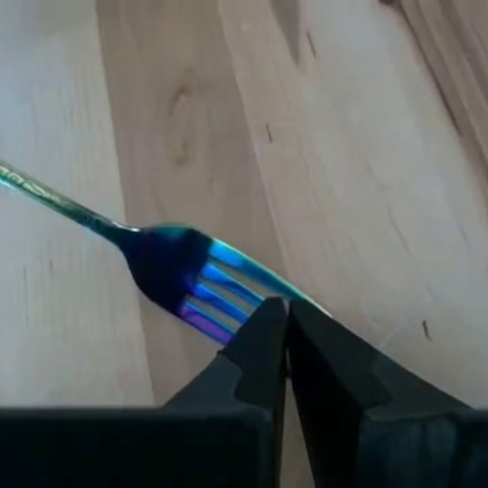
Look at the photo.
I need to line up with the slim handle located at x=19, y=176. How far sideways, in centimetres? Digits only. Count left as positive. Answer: 8.9
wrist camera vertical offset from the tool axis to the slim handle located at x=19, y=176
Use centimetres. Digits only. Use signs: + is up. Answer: 2.4
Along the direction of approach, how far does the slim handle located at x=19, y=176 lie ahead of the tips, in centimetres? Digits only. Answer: 5.4
